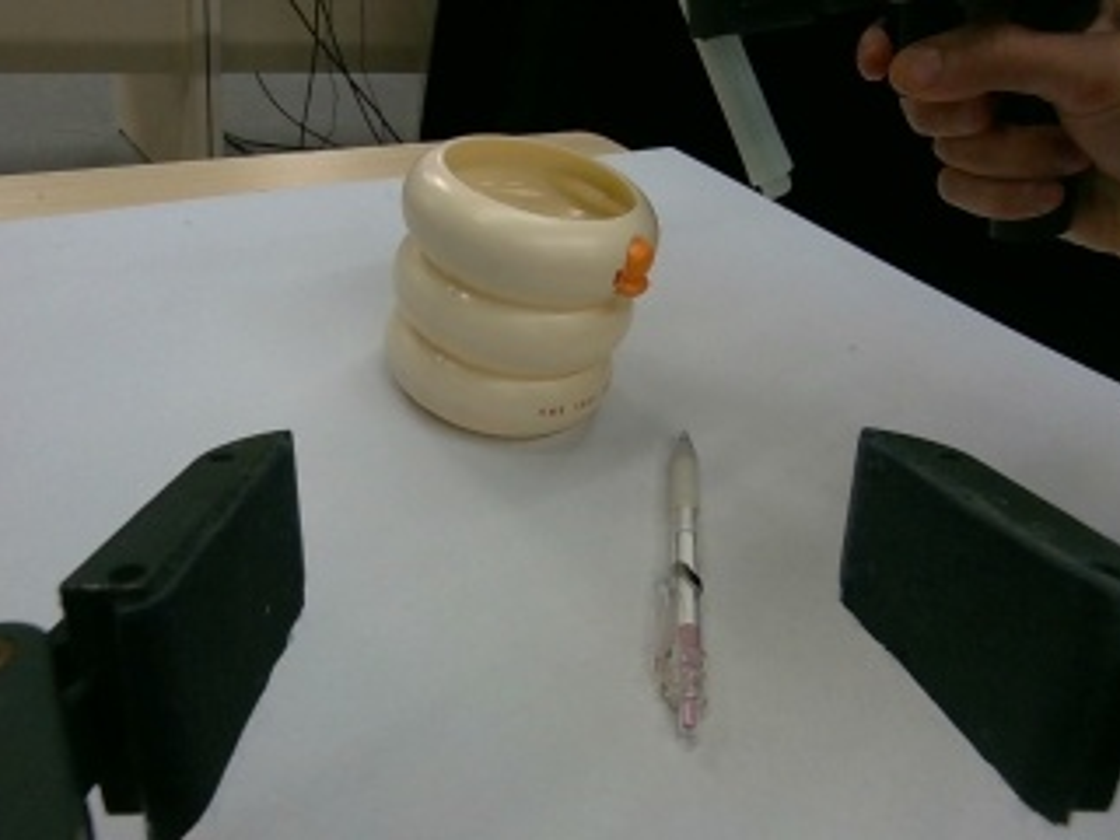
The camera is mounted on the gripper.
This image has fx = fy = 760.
Tell me the width of the cream pen holder in the real world. No need to be exact.
=> Maybe 4 in.
Camera-to-cream pen holder range? No need to be exact.
=> Roughly 10 in from the viewpoint.
